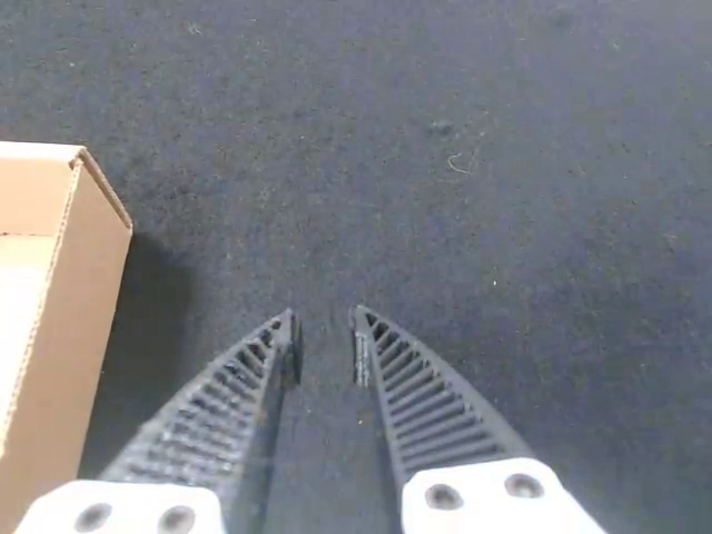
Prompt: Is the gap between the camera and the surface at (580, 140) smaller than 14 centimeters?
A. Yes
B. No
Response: B. No

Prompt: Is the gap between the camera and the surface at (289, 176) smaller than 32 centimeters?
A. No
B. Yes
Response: B. Yes

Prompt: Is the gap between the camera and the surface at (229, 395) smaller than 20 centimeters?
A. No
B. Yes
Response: B. Yes

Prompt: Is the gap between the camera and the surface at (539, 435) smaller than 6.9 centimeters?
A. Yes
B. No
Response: B. No

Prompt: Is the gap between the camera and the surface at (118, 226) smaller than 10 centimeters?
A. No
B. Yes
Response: A. No

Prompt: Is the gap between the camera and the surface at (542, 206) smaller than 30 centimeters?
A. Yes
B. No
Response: A. Yes

